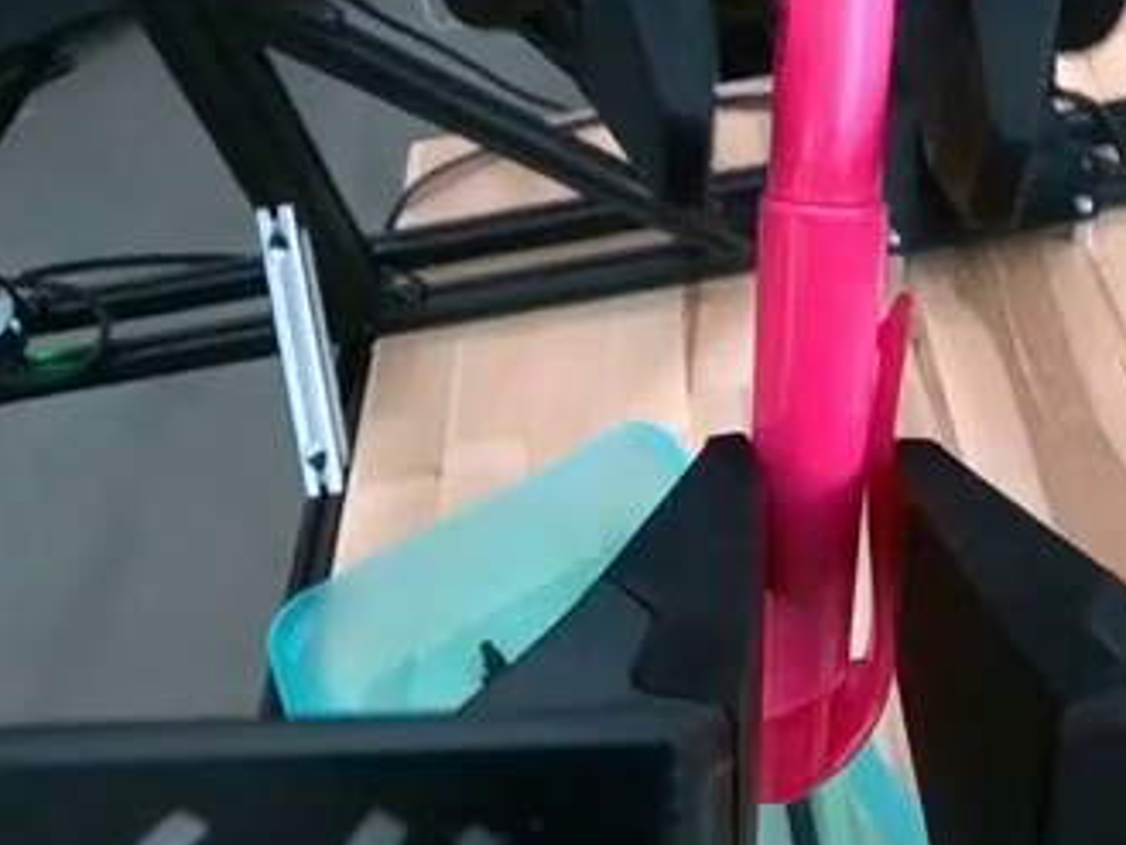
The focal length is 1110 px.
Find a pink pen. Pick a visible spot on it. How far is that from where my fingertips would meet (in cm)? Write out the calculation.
Where the fingertips would meet: at (836, 488), depth ≈ 10.9 cm
Pink pen: at (826, 336), depth ≈ 9.9 cm
Forward = object depth − fingertip depth = 9.9 − 10.9 = -1.0 cm
Right of the fingertips ≈ -0.2 cm
Down from the fingertips ≈ -1.5 cm
Straight-line distance = √(forward² + right² + down²) = √((-1.0)² + (-0.2)² + (-1.5)²) = 1.8 cm
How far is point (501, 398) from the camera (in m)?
0.613
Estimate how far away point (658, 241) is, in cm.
65.7
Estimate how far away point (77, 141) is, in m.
2.594
